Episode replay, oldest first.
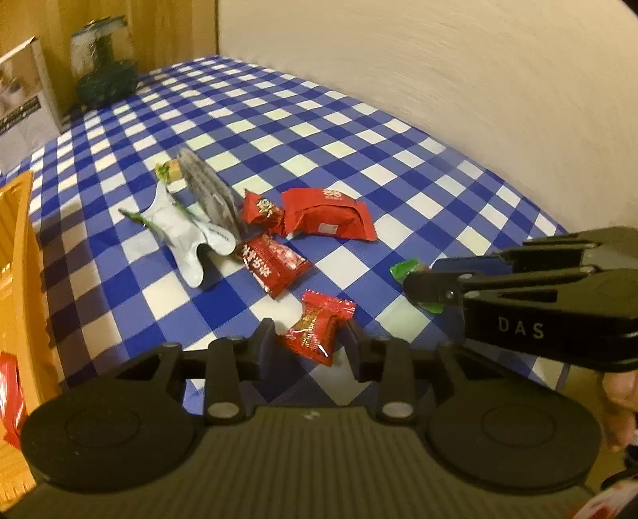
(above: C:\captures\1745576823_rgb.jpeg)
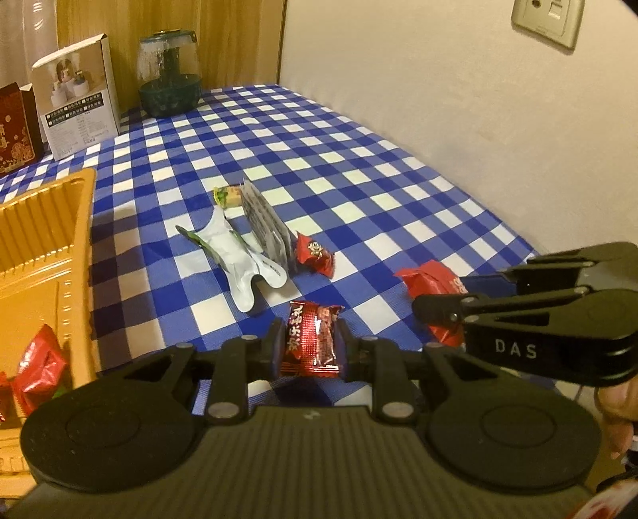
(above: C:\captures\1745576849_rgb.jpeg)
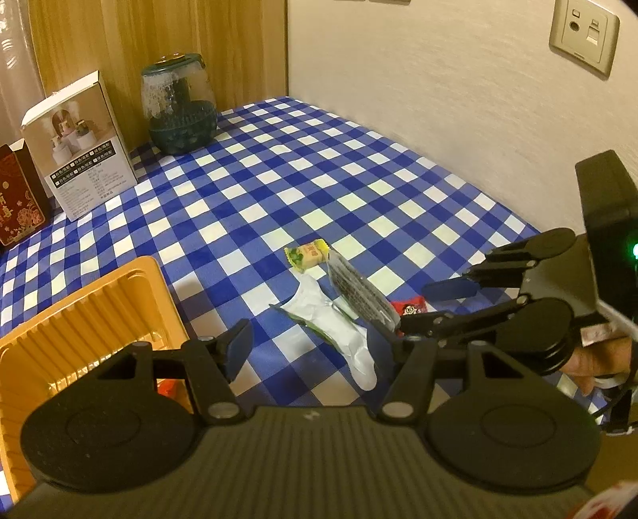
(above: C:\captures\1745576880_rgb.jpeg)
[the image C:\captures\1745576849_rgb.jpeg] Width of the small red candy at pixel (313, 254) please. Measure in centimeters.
roughly 2.2 centimeters
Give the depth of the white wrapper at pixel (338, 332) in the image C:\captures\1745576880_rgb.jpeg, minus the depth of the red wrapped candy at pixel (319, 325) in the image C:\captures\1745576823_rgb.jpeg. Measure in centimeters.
7.5 centimeters
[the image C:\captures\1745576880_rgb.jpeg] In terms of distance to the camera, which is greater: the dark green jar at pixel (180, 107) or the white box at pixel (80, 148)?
the dark green jar
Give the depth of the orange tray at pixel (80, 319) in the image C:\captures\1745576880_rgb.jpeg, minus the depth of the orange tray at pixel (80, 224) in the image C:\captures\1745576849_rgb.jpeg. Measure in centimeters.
2.8 centimeters
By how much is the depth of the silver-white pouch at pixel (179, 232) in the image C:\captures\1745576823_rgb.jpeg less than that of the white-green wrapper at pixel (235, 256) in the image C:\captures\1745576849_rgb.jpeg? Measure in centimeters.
3.2 centimeters
